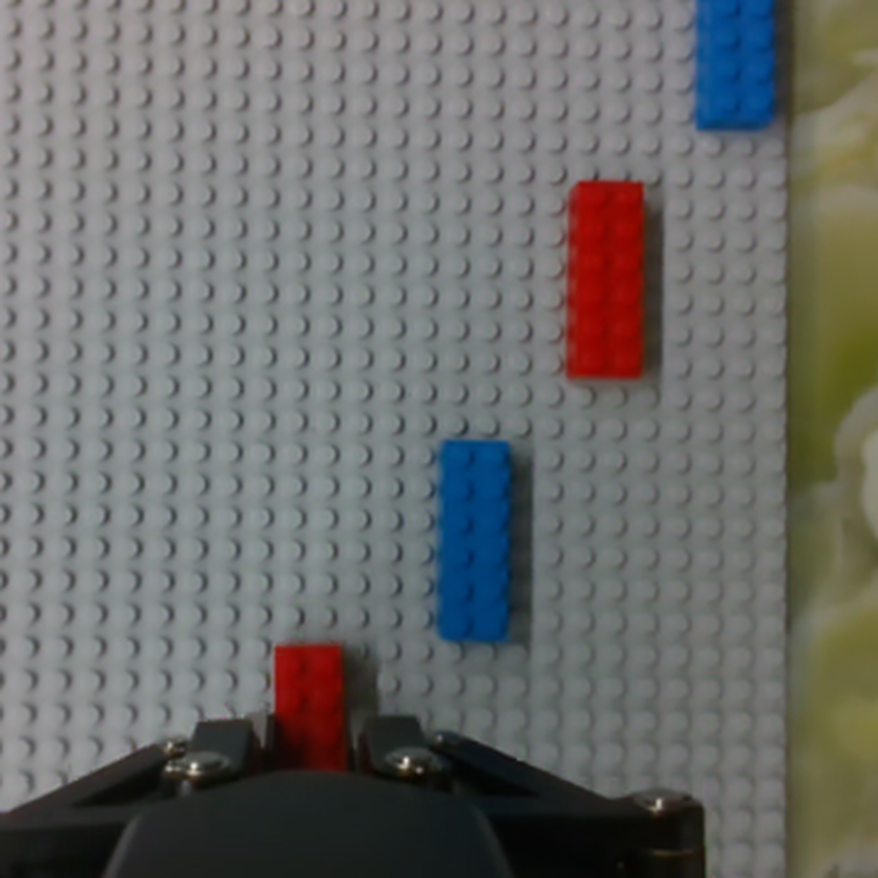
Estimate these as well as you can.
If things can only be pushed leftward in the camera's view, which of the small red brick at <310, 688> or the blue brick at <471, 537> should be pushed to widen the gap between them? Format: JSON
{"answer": "the small red brick"}
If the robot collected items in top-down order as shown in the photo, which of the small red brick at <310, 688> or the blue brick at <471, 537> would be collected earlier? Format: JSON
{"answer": "the blue brick"}
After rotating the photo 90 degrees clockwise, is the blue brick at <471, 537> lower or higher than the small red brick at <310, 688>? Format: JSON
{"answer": "lower"}
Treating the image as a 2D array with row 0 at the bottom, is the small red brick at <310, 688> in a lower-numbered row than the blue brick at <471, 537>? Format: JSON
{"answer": "yes"}
